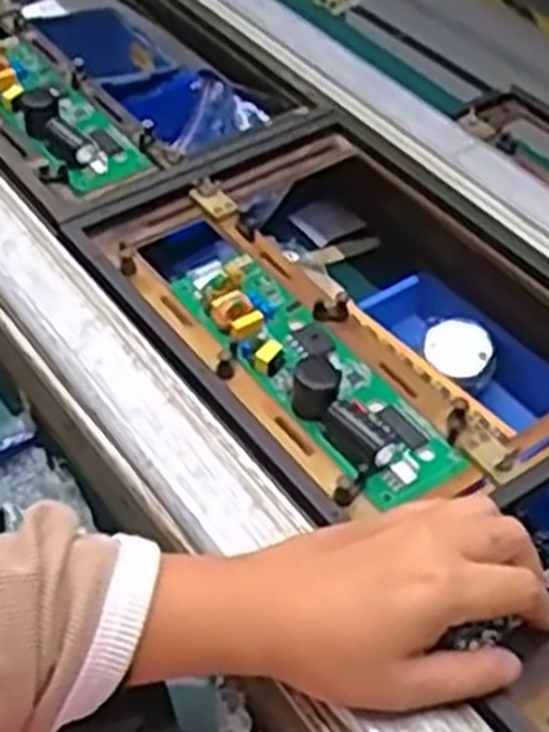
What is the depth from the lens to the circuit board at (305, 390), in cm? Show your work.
Edges: (197, 263), (427, 493)
Actual size parallel to the image plane ≈ 16.9 cm
Size in the image = sqrt((427 - 197)^2 + (493 - 263)^2) = 325 px
Focal length ≈ 1030 px
Depth = focal length * actual size / size in the image = 1030 * 16.9 / 325 = 53.6 cm
